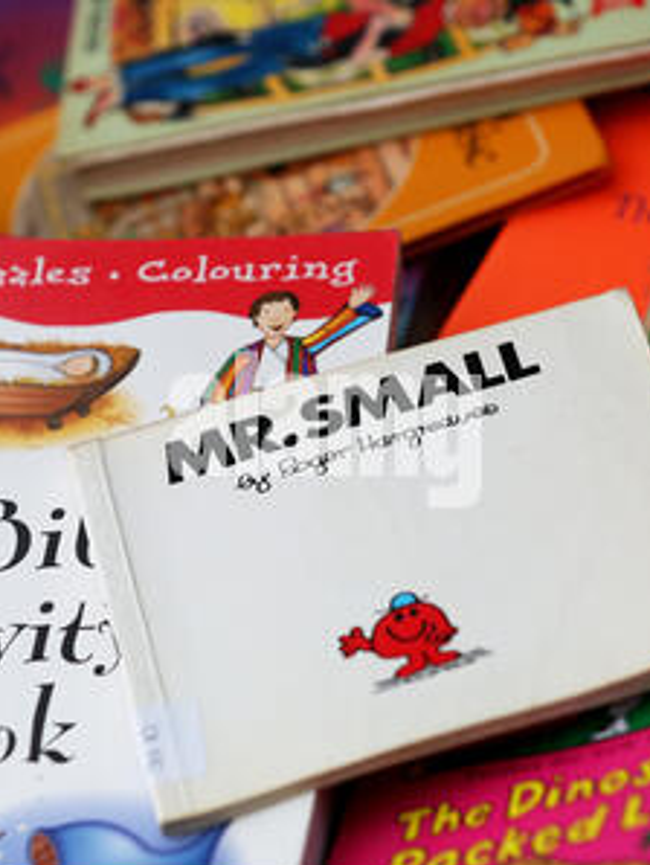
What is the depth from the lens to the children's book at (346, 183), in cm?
73.0
